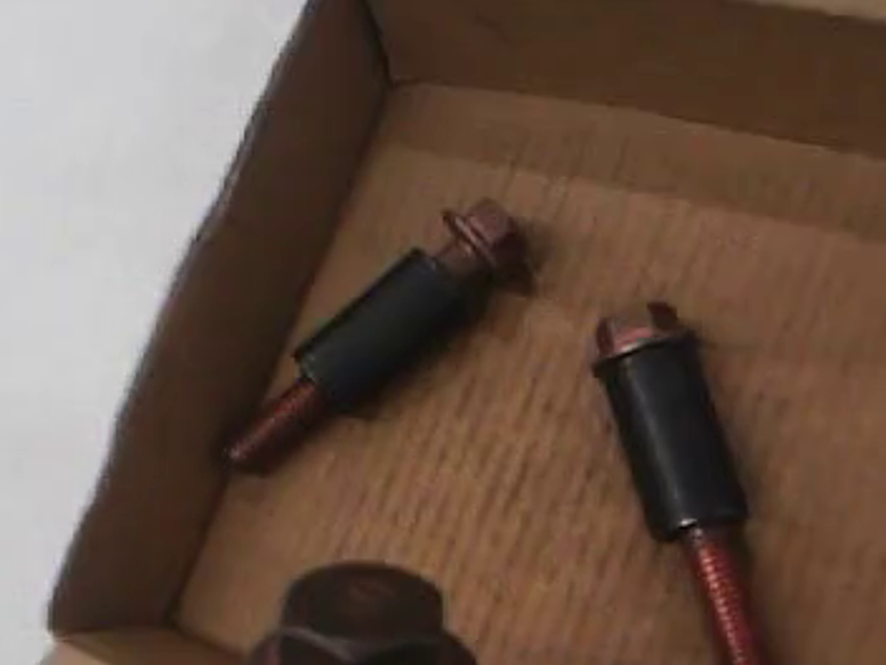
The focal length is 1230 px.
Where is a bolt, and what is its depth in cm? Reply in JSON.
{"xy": [431, 293], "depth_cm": 24.2}
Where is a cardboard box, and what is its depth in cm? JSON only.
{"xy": [884, 192], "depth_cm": 23.9}
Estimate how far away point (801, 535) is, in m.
0.227
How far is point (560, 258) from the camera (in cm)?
25.5
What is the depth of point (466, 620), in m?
0.240
